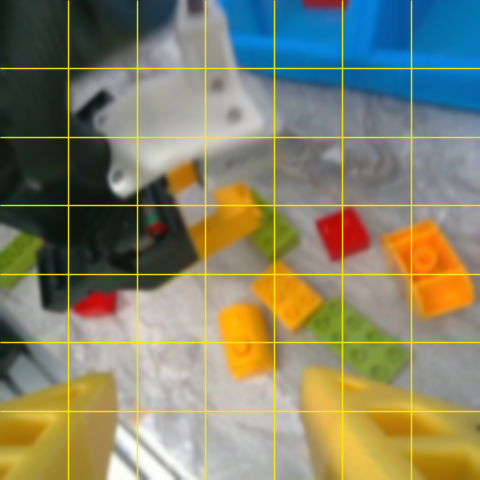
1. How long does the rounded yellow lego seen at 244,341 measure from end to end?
About 5.0 centimeters.
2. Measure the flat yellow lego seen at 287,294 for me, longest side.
About 4.9 centimeters.
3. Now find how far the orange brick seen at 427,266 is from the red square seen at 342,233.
About 6.8 centimeters.
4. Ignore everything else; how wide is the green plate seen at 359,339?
About 3.1 centimeters.
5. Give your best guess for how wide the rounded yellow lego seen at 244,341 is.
About 3.4 centimeters.
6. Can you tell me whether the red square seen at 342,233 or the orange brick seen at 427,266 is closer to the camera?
The orange brick.
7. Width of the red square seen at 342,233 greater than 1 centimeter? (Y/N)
Y.
